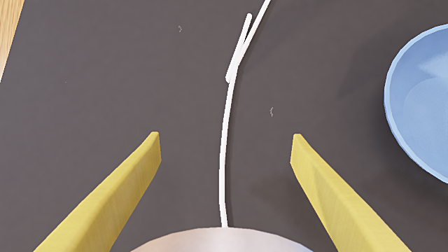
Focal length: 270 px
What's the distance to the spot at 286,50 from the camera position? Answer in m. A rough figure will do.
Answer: Depth: 0.23 metres.
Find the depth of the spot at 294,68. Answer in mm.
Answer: Its depth is about 228 millimetres.
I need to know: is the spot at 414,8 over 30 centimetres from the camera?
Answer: No.
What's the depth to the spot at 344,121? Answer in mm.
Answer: The depth is 214 millimetres.
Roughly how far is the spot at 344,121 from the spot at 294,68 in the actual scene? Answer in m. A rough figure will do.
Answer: About 0.06 metres, straight-line.
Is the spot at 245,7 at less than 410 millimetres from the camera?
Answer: Yes.
